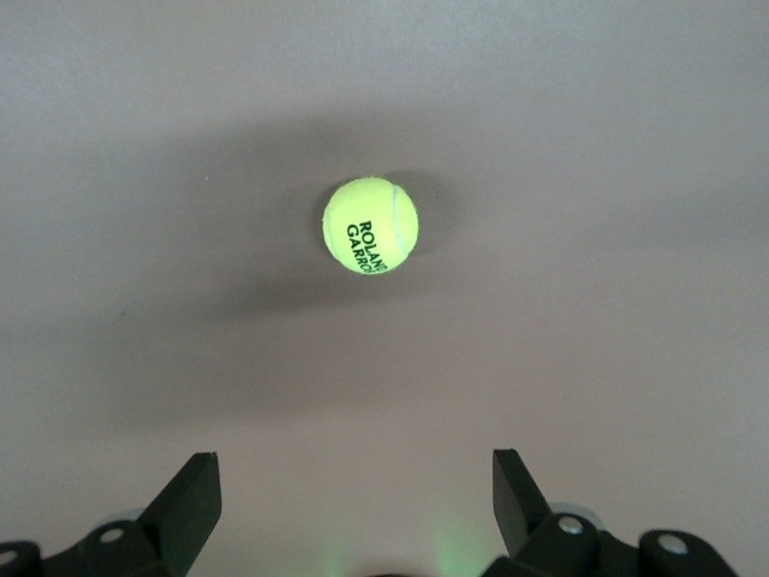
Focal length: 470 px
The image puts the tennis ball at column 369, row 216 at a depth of 31 centimeters.
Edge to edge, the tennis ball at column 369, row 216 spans 7 centimeters.
